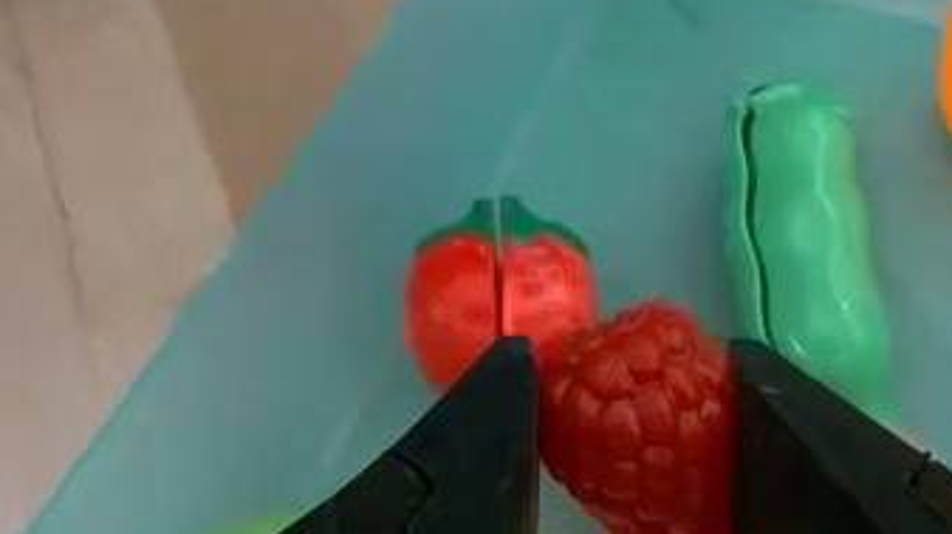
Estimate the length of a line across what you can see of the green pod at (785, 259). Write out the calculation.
Physical size ≈ 3.0 cm
Endpoints: (733, 269), (872, 243)
Size in the image = √((872 − 733)² + (269 − 243)²) = 141 px
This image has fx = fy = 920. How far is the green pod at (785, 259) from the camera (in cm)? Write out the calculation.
Depth = focal length × physical size / size in the image = 920 × 3.0 / 141 = 19.6 cm
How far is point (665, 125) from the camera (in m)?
0.247
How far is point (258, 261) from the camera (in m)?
0.176
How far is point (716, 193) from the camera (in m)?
0.234
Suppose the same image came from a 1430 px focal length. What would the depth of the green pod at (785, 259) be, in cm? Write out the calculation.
Depth = focal length × physical size / size in the image = 1430 × 3.0 / 141 = 30.4 cm
